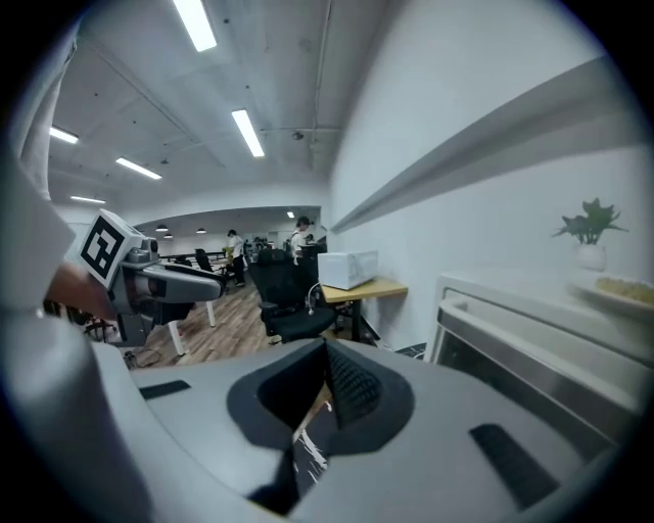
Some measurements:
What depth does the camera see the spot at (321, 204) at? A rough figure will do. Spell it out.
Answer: Three hundred eighty-nine centimetres.
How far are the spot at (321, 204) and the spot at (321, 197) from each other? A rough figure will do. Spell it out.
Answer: Twenty centimetres.
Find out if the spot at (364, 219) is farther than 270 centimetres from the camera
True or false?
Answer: False.
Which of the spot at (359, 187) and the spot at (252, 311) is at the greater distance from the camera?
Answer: The spot at (252, 311).
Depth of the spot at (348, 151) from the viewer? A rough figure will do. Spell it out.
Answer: One hundred eighty-five centimetres.
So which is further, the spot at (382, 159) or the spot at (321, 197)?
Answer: The spot at (321, 197).
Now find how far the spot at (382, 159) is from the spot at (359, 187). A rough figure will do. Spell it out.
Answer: Fifty-seven centimetres.
